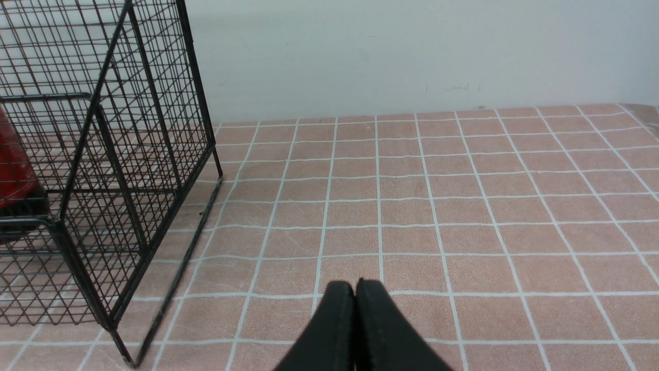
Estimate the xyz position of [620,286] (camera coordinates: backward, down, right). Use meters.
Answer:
(-0.396, 0.078, 0.237)

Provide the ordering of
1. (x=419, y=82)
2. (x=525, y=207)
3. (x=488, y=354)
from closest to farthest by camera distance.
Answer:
(x=488, y=354) → (x=525, y=207) → (x=419, y=82)

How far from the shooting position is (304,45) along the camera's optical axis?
669 millimetres

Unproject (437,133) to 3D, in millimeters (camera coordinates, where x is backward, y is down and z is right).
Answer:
(-644, -83, 135)

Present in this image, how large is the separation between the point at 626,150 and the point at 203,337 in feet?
1.74

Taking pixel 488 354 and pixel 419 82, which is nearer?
pixel 488 354

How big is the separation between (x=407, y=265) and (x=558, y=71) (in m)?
0.43

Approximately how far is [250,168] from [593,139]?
442 mm

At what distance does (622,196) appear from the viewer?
1.641ft

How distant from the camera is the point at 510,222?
475mm

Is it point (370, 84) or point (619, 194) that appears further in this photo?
point (370, 84)

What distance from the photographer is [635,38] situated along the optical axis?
0.65 metres

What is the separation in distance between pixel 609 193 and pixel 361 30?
0.38 m

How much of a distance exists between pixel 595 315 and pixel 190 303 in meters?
0.34

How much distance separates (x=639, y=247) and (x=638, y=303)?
0.07 meters

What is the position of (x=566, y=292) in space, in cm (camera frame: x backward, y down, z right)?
(-39.3, 8.3, 19.0)

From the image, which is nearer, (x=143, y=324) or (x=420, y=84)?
(x=143, y=324)

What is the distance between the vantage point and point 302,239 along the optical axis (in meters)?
0.47

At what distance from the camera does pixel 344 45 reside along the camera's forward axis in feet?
2.19

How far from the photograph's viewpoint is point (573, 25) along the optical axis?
0.64 metres

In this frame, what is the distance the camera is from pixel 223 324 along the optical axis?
388 millimetres

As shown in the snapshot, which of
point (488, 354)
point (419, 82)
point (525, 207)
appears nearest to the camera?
point (488, 354)

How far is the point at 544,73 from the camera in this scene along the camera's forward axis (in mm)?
680
